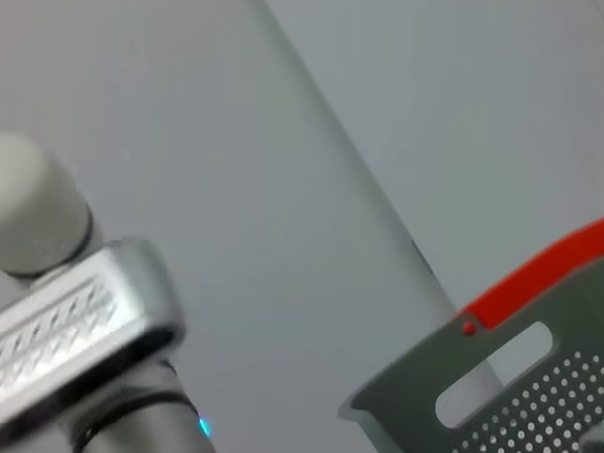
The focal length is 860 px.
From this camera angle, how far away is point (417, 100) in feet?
2.735

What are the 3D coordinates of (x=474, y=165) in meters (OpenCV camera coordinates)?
(0.161, -0.057, 0.805)

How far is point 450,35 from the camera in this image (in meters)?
0.754

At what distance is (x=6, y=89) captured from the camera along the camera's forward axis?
0.839 metres

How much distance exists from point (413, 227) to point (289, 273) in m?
0.151

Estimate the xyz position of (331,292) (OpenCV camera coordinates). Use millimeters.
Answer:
(31, 69, 901)

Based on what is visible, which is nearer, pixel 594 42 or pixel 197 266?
pixel 594 42

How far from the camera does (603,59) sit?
0.626 metres

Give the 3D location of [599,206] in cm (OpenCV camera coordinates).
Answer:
(23.9, -1.6, 69.5)

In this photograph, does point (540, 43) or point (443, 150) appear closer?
point (540, 43)

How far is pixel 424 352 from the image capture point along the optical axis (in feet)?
1.952

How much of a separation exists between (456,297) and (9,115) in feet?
1.612

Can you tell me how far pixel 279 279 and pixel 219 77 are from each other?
220 mm

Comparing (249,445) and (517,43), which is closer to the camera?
(517,43)

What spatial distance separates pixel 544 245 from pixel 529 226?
21mm

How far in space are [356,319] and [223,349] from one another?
14.5 centimetres

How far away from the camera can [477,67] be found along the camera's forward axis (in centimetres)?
74.4

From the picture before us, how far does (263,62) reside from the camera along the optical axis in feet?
3.028

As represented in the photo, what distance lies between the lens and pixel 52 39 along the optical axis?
0.860 m

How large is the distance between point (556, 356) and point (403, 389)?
0.121 metres

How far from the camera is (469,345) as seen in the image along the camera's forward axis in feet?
1.983
